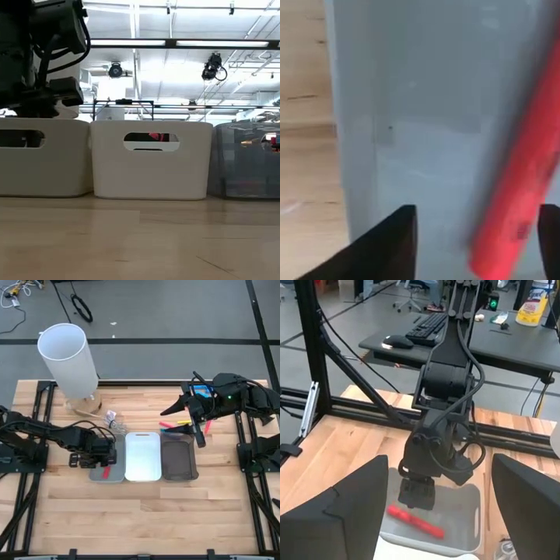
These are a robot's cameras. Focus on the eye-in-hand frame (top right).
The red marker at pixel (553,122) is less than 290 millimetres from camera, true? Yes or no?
Yes

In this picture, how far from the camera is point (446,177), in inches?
5.4 inches

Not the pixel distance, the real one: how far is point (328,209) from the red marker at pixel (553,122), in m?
0.087 metres

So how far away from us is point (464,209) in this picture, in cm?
14.3 centimetres

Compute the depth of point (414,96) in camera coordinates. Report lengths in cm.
12.5 centimetres

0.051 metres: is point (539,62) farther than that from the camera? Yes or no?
Yes

